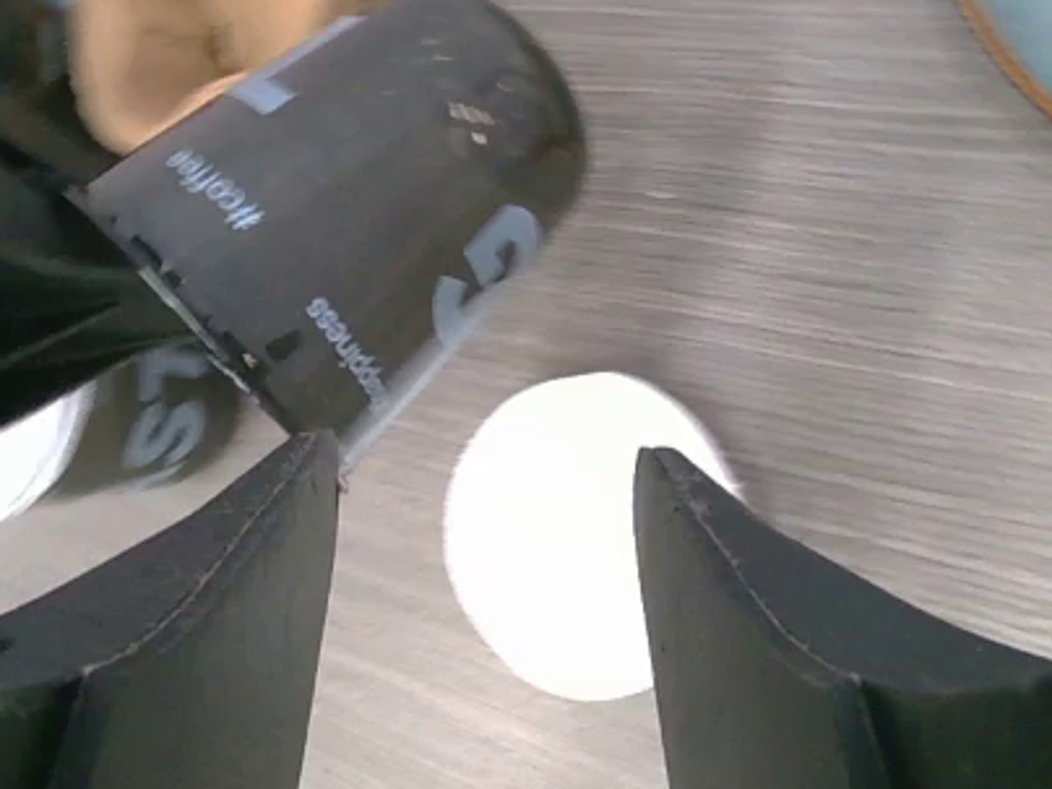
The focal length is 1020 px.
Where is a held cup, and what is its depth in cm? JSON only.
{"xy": [352, 204], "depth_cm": 18.8}
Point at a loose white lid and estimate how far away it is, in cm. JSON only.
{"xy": [561, 535], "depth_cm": 31.4}
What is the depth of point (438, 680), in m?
0.330
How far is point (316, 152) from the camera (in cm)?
18.8
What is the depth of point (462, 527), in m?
0.318
